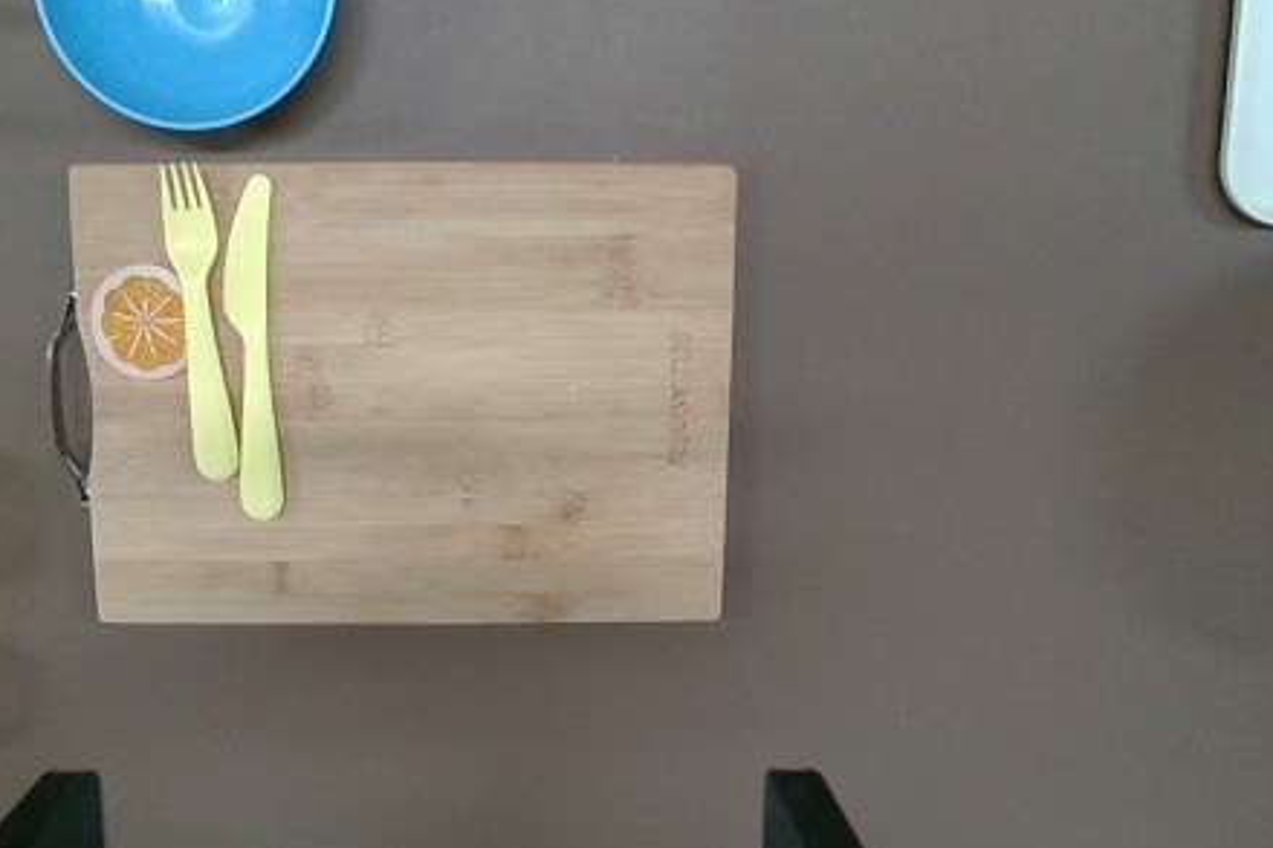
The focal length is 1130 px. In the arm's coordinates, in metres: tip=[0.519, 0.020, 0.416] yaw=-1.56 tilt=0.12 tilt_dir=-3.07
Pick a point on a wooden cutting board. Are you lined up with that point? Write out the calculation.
Wooden cutting board: pixel (501, 337)
Spot straight below the gripper: (480, 330)
Error right in the picture: about 0.010 m
Error up in the picture: about -0.003 m
Picture right, in the arm's axes = (cos(yaw), sin(yaw)) = (cos(-1.56), sin(-1.56)) = (0.011, -1.000)
Picture up, in the arm's axes = (-sin(yaw), cos(yaw)) = (1.000, 0.011)
Move = error right * picture right + error up * picture up = 0.010 * (0.011, -1.000) + (-0.003) * (1.000, 0.011) = (-0.003, -0.010) m
Target = tip + move = (0.519, 0.020) + (-0.003, -0.010) = (0.516, 0.010) m
Distance to move = sqrt((-0.003)^2 + (-0.010)^2) = 0.010 m
Lined up (within 0.02 m)? 0.010 < 0.02, so yes
